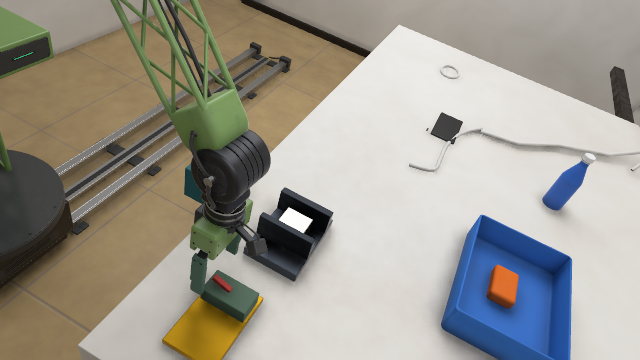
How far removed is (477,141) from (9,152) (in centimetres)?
158.9

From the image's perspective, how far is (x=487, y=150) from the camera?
1405mm

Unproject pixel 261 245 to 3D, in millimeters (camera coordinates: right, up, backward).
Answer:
(-91, -102, -703)

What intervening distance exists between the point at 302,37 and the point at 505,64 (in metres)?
1.426

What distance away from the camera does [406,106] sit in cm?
148.5

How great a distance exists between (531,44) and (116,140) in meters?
2.479

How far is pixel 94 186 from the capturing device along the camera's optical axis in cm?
189.1

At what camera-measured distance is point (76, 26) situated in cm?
253.0

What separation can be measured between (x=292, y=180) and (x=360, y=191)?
173mm

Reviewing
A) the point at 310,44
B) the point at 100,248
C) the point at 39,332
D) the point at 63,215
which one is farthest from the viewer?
the point at 310,44

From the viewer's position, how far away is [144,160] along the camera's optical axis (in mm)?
2010

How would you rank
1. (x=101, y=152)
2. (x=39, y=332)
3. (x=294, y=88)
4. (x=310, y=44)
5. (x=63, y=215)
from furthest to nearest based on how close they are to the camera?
(x=310, y=44)
(x=294, y=88)
(x=101, y=152)
(x=63, y=215)
(x=39, y=332)

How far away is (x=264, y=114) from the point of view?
2.535m

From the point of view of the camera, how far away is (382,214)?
108.8cm

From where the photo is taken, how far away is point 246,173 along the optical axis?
62.9 centimetres

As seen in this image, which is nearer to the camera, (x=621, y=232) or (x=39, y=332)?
(x=621, y=232)

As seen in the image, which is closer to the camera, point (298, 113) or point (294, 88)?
point (298, 113)

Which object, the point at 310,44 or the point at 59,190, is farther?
the point at 310,44

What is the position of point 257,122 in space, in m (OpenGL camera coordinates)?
(-0.341, 0.313, -2.467)

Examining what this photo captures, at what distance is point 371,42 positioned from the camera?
328.1 cm

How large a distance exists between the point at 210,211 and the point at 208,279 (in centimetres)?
21.4

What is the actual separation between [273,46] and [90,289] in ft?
6.872

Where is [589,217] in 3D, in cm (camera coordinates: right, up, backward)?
(75.9, -10.6, -127.4)
